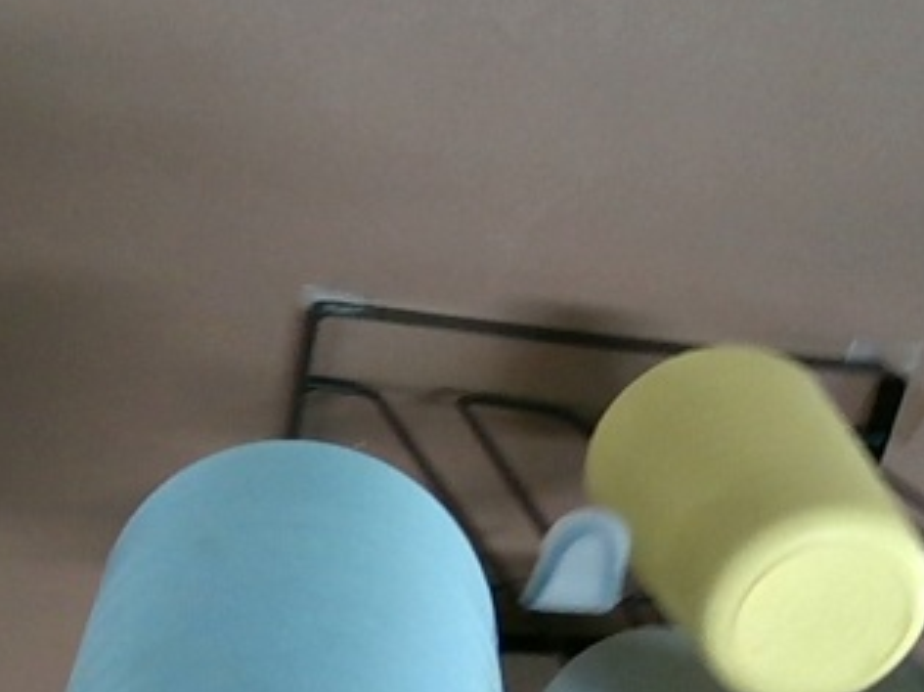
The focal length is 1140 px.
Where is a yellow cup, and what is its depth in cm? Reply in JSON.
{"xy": [781, 549], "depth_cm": 26.4}
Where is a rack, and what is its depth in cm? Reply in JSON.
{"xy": [488, 406], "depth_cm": 41.3}
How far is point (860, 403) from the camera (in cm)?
44.3
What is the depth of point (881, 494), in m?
0.277
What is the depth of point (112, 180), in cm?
35.8
